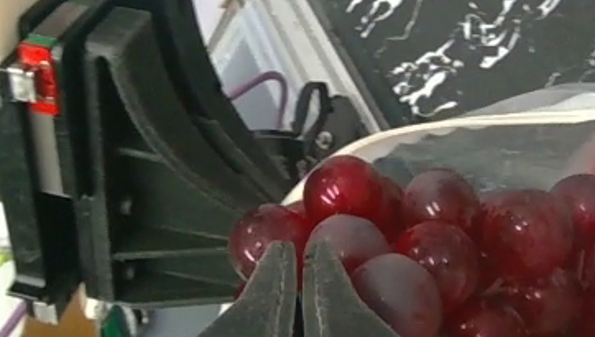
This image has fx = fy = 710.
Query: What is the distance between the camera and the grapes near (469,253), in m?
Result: 0.160 m
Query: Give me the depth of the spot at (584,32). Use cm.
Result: 41.9 cm
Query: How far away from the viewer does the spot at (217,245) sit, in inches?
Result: 8.9 in
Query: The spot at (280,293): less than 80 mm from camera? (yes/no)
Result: no
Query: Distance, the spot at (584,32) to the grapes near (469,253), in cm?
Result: 30.7 cm
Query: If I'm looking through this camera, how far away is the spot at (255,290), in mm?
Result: 112 mm
